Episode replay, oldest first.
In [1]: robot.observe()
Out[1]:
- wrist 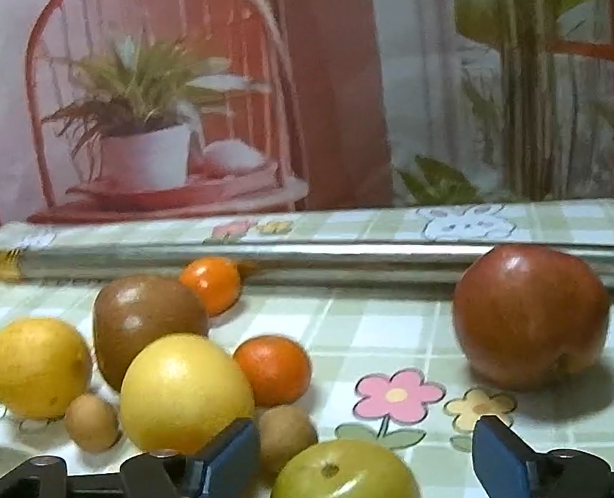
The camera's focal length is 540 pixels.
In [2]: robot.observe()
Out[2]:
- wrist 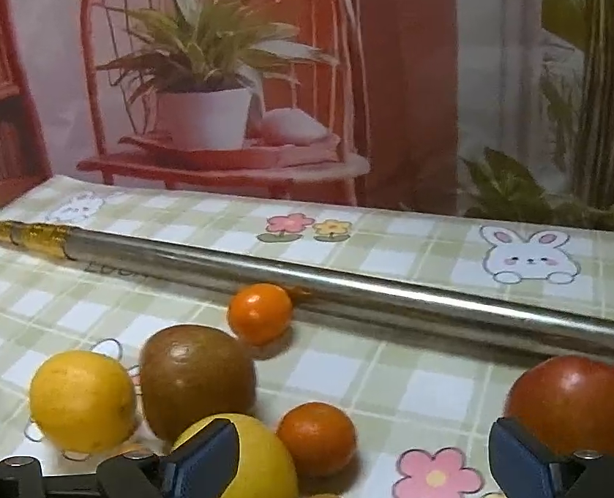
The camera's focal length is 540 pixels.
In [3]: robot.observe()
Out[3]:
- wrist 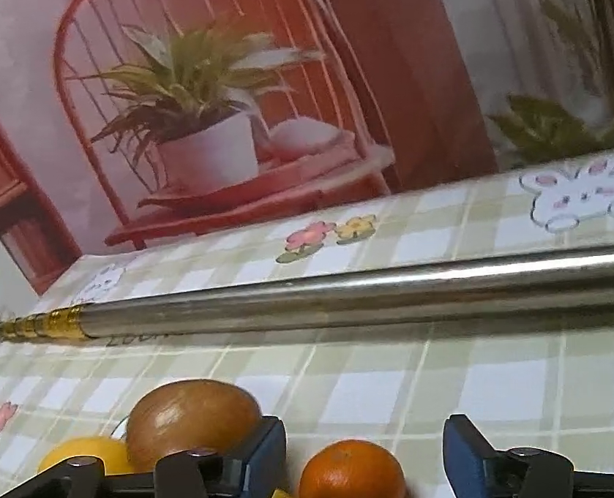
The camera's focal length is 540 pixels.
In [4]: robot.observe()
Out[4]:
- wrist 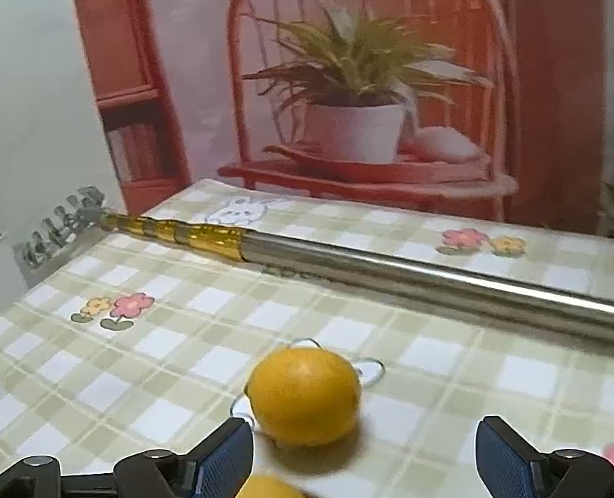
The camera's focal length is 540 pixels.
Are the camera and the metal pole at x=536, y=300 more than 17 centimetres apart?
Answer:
yep
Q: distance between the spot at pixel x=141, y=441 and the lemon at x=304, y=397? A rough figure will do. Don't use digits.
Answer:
thirteen centimetres
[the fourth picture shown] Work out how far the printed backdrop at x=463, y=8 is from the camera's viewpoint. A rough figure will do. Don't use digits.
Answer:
sixty centimetres
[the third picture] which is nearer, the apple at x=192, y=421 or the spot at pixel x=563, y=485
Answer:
the spot at pixel x=563, y=485
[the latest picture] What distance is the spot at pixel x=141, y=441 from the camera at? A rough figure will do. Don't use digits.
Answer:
thirty-three centimetres
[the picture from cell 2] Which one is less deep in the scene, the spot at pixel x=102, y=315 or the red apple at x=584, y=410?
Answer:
the red apple at x=584, y=410
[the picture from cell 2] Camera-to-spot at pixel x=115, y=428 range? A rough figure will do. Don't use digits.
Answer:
twenty-six centimetres
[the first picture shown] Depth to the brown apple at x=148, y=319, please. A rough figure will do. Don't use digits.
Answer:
twenty-five centimetres
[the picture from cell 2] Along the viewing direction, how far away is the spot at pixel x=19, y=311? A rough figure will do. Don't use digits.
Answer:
forty-one centimetres
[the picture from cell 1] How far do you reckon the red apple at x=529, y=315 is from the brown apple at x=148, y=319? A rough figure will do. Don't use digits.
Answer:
seventeen centimetres
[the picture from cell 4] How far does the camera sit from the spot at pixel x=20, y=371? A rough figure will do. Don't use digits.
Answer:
forty-two centimetres
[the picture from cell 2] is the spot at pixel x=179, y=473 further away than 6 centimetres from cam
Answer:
yep
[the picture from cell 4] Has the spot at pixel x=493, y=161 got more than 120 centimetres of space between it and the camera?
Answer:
nope
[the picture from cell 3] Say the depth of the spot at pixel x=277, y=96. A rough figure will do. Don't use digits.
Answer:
sixty-three centimetres
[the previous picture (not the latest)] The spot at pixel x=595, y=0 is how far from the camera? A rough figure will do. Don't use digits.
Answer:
forty-five centimetres
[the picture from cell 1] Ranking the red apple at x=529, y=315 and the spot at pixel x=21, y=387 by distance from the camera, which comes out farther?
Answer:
the spot at pixel x=21, y=387
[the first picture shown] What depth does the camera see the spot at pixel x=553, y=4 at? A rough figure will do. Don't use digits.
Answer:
fifty-four centimetres
